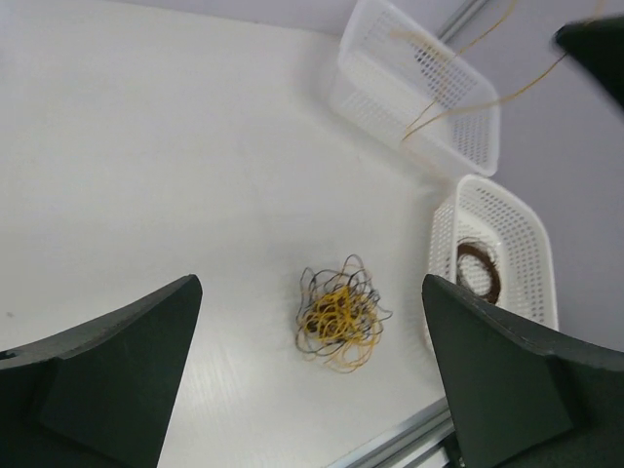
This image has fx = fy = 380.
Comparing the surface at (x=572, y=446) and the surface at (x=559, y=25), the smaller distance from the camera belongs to the surface at (x=572, y=446).
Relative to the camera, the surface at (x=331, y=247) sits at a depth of 23 inches.
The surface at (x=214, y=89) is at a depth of 23 inches.
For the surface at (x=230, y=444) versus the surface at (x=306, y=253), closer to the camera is the surface at (x=230, y=444).
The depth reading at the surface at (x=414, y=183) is 29 inches.
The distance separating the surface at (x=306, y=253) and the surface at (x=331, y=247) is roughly 2 inches.
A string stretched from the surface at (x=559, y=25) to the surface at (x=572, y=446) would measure 35 inches.
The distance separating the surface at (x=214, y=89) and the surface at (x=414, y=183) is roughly 16 inches.
